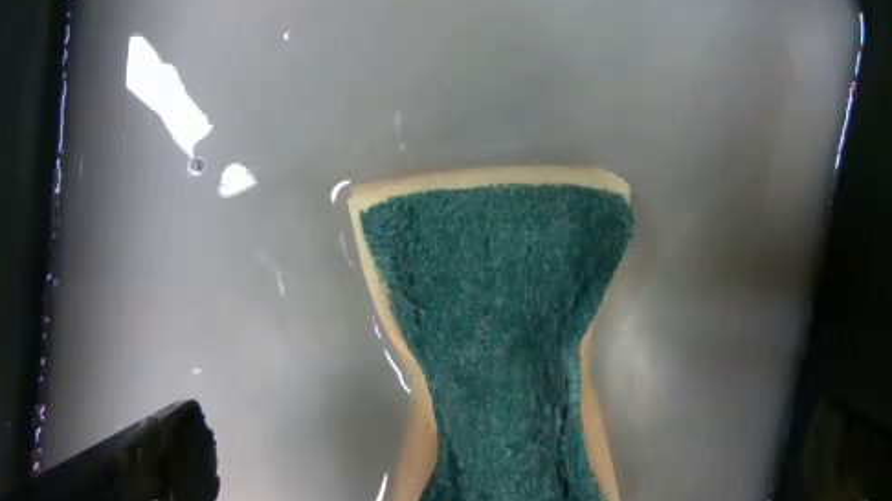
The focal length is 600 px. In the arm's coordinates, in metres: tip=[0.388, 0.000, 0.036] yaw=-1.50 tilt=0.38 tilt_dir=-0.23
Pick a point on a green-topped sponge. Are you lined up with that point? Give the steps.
Green-topped sponge: pixel (501, 349)
Where the gripper would land: (494, 389)
Gap right in the image ≈ 0.001 m
Gap up in the image ≈ 0.007 m
Image right, in the arm's axes = (cos(yaw), sin(yaw)) = (cos(-1.50), sin(-1.50)) = (0.071, -0.997)
Image up, in the arm's axes = (-sin(yaw), cos(yaw)) = (0.997, 0.071)
Move = gap right × image right + gap up × image up = 0.001 × (0.071, -0.997) + 0.007 × (0.997, 0.071) = (0.007, -0.001) m
Target = tip + move = (0.388, 0.000) + (0.007, -0.001) = (0.395, -0.001) m
Distance to move = √(0.007² + (-0.001)²) = 0.007 m
Lined up (within 0.02 m)? 0.007 < 0.02, so yes
